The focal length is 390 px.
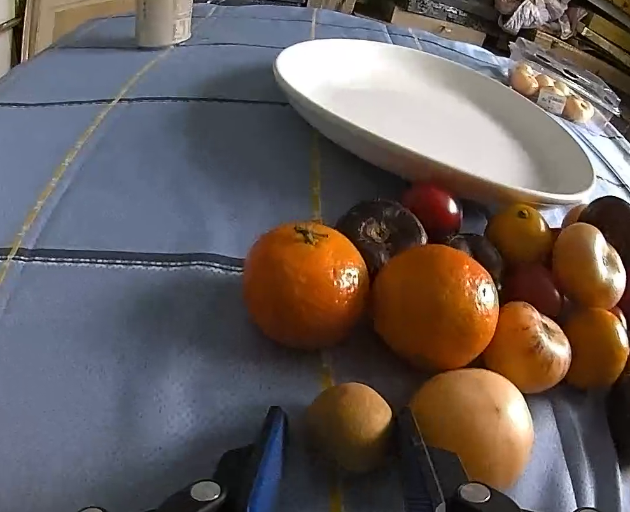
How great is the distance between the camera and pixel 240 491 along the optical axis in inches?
2.91

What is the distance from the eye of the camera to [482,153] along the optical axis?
0.894ft

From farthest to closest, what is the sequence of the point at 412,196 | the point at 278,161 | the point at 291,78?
1. the point at 291,78
2. the point at 278,161
3. the point at 412,196

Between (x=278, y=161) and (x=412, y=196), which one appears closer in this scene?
(x=412, y=196)

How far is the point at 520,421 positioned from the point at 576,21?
158.6 centimetres

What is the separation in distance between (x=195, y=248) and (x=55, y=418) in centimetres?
9.6

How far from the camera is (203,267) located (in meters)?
0.167

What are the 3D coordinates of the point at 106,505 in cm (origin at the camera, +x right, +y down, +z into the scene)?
(-6.9, 7.6, 9.3)

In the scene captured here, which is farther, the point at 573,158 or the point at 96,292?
the point at 573,158

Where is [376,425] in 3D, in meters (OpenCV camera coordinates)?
(0.018, 0.049, 0.105)

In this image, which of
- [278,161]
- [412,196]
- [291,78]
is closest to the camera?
[412,196]

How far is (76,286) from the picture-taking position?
14.9 cm

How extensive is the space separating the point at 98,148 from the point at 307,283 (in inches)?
7.43

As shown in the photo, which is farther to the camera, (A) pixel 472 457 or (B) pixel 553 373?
(B) pixel 553 373

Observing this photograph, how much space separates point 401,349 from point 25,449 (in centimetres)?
14.3

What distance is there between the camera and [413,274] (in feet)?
0.417

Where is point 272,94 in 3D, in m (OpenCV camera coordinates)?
(-0.036, -0.132, 0.298)

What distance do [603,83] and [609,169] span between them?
20.4 cm

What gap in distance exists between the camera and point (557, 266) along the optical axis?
161 mm

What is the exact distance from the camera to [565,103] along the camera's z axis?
44.9cm

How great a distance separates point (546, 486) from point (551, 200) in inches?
5.87

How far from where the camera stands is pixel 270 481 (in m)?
0.083

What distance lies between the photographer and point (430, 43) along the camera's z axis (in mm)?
539
